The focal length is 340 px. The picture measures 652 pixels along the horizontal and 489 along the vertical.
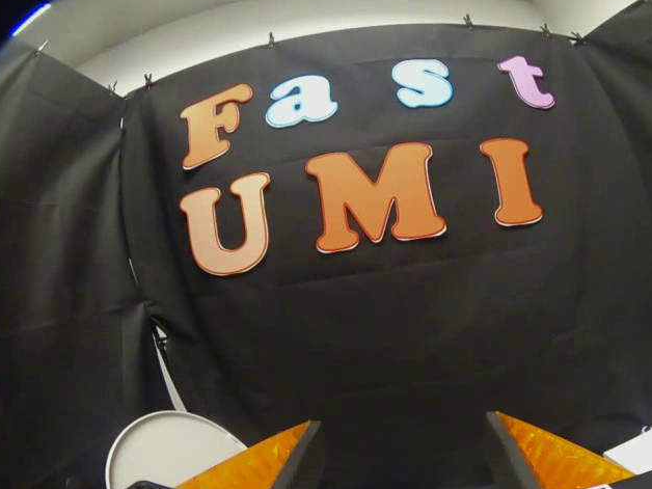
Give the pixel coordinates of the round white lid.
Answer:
(169, 451)

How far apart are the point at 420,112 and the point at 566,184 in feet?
1.862

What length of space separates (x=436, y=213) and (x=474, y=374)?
0.608 metres

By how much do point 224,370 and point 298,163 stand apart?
2.860ft

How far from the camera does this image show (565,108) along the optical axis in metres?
0.954

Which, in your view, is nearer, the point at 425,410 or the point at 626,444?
the point at 626,444

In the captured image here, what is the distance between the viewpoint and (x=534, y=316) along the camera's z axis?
2.997ft

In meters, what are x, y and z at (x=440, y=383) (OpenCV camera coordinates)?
(0.355, 0.511, 0.959)

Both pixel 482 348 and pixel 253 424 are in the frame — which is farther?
pixel 253 424

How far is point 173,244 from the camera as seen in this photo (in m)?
1.181

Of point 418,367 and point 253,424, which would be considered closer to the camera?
point 418,367

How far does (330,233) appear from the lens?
41.03 inches

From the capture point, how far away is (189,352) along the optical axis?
117.6 centimetres

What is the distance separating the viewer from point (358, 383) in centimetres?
101.7

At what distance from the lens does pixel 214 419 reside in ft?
3.849

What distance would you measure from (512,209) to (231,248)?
924 millimetres

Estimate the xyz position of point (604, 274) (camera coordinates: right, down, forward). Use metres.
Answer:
(0.929, 0.087, 0.865)

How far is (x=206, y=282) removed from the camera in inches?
44.93
